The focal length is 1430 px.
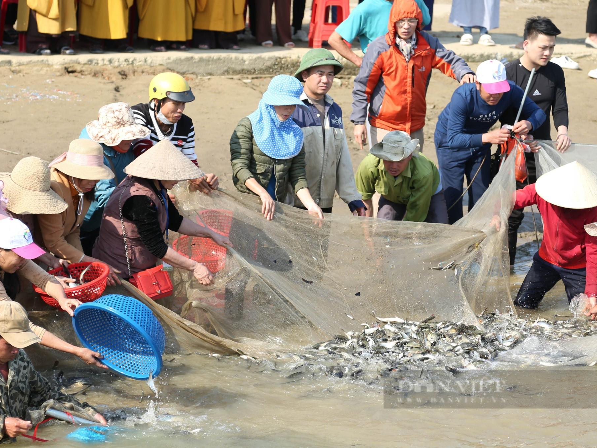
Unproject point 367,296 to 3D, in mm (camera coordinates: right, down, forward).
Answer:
(507, 534, 10537)

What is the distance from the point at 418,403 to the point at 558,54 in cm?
1644

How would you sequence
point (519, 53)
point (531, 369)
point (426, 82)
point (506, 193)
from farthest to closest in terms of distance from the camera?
point (519, 53)
point (426, 82)
point (506, 193)
point (531, 369)

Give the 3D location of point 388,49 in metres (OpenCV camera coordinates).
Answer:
(0.82, -1.59, 12.98)

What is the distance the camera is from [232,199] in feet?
34.1

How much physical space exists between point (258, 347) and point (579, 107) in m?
13.4

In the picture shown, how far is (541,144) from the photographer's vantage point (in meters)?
12.5

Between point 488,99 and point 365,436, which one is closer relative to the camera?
point 365,436

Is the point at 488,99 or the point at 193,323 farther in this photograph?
the point at 488,99

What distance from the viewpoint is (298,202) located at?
11.4 m

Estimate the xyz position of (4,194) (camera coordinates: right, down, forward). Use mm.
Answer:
(-1750, -173, 8483)

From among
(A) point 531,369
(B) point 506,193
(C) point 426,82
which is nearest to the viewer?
(A) point 531,369

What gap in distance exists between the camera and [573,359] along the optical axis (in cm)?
940

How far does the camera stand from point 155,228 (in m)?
8.96

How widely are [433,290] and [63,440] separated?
12.8ft

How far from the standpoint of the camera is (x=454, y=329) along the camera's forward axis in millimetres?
10238

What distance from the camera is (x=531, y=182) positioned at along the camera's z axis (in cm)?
1315

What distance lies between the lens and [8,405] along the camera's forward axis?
7.54 m

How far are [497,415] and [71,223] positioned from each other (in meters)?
2.96

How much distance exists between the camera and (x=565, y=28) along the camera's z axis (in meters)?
28.8

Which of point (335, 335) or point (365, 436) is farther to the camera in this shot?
point (335, 335)

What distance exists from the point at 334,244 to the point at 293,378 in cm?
166

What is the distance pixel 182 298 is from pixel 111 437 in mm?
2267
